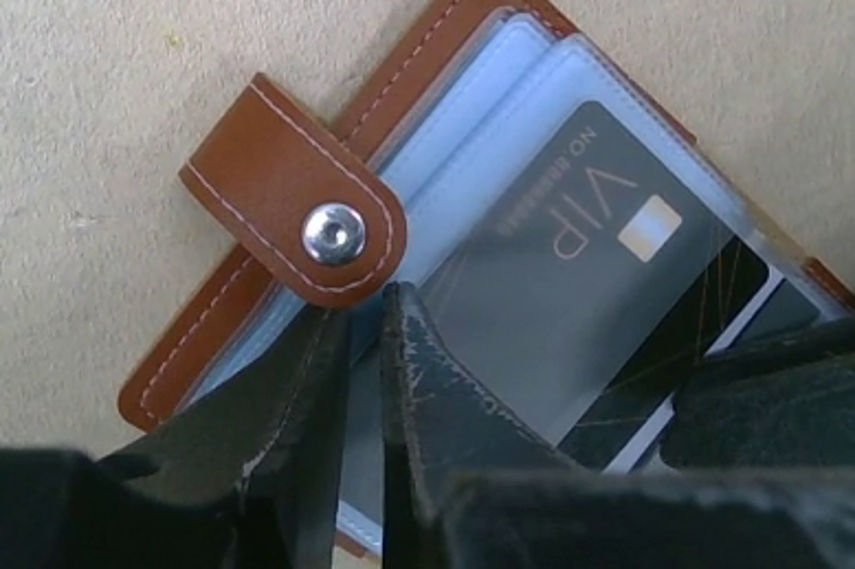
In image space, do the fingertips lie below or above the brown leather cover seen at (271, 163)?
below
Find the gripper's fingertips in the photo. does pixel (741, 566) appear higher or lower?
lower
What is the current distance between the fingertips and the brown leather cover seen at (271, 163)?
3.1 cm
